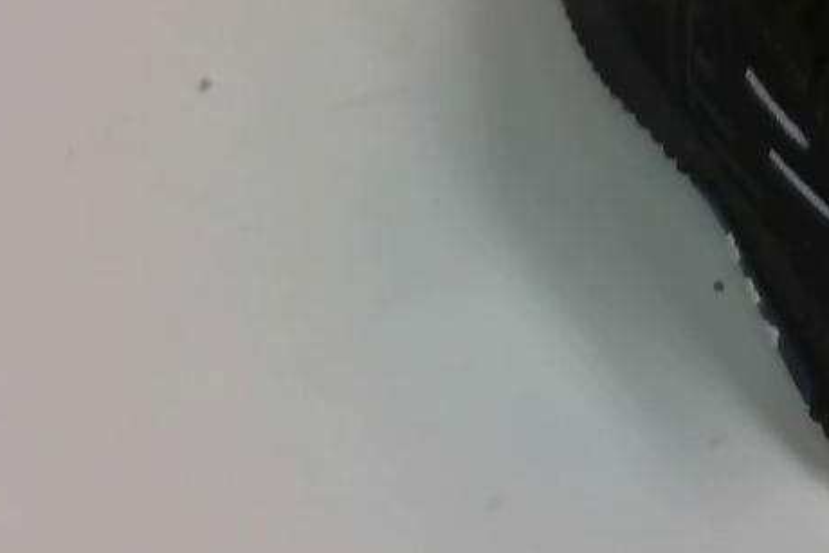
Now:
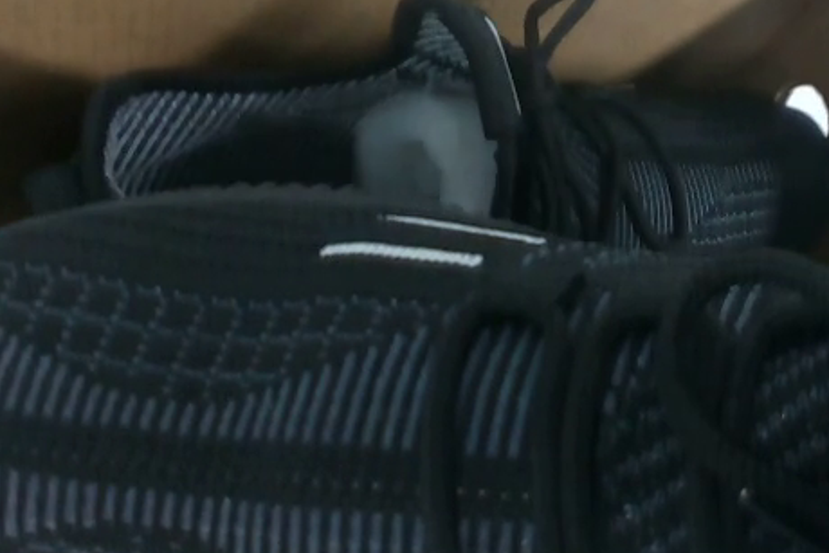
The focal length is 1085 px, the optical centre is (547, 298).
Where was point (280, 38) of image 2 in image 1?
out of view
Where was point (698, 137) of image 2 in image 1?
out of view
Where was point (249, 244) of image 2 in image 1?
out of view
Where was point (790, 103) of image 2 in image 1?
out of view
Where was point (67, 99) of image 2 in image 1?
out of view
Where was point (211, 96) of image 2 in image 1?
out of view
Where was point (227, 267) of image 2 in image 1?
out of view
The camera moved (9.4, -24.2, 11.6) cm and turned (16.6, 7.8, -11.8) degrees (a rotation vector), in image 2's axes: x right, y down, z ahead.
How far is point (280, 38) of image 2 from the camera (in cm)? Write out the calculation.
In image 1: out of view, so can't triangulate
Depth ≈ 28.7 cm
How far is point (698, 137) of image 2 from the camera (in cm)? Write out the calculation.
In image 1: out of view, so can't triangulate
Depth ≈ 33.5 cm
